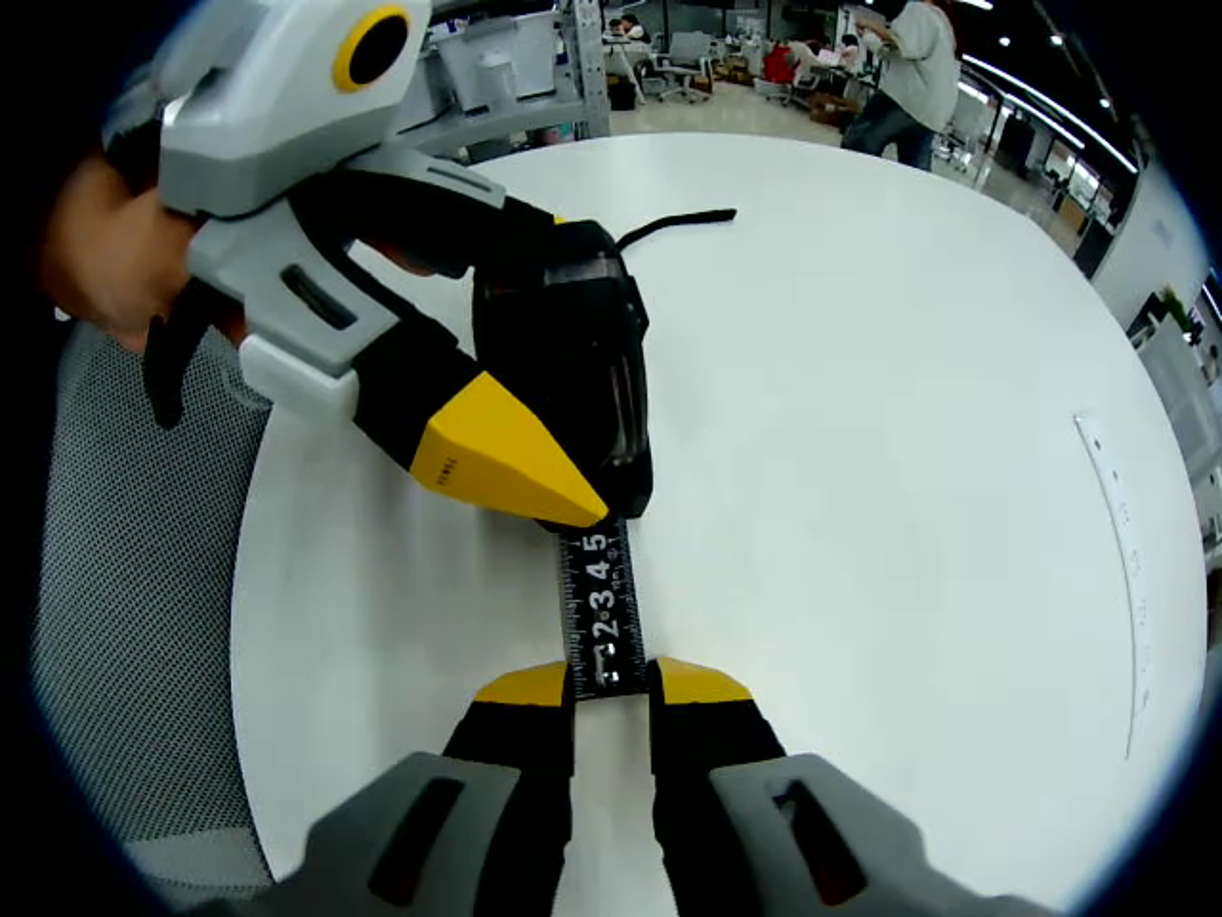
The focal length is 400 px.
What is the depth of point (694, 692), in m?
0.084
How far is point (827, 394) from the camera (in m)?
0.167
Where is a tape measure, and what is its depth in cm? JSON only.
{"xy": [604, 644], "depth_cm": 11.1}
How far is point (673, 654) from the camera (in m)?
0.126
